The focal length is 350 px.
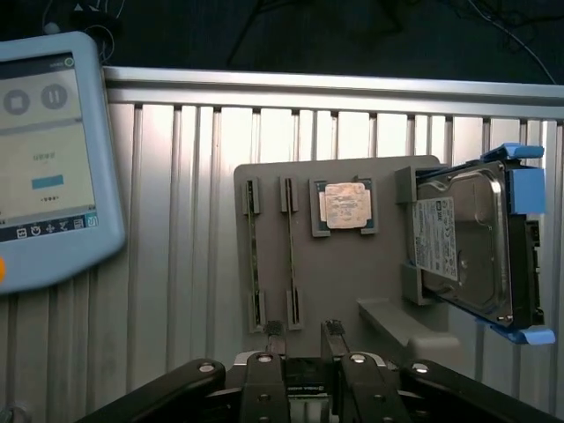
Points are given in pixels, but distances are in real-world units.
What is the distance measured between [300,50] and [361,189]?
3.231 feet

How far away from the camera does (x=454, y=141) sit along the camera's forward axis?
0.356 metres

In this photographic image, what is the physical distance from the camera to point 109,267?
344 mm

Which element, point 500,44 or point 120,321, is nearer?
point 120,321

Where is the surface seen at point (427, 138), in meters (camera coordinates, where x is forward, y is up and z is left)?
(0.356, 0.080, -0.151)

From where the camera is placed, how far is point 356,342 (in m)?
0.343

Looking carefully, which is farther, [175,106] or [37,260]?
[175,106]

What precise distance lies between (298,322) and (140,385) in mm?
173

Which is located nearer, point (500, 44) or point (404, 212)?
point (404, 212)

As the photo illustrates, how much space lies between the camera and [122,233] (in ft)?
1.035

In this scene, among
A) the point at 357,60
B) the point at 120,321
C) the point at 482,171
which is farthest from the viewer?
the point at 357,60

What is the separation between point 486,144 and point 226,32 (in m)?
1.044

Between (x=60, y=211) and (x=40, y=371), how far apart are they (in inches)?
6.56

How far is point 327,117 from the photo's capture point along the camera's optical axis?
354mm

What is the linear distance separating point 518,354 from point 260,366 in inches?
14.54

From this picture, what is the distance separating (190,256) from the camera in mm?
347

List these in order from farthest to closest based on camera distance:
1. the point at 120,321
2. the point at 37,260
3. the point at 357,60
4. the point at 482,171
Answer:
the point at 357,60 → the point at 120,321 → the point at 37,260 → the point at 482,171

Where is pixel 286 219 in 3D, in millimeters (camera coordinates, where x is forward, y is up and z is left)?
(343, -4, -6)

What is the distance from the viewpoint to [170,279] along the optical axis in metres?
0.346

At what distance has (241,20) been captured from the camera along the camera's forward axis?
116.0cm

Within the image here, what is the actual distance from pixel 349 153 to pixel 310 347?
0.197 meters

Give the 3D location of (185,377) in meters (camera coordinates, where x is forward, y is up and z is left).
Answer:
(0.096, -0.045, 0.027)

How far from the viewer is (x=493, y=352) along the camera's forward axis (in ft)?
1.167
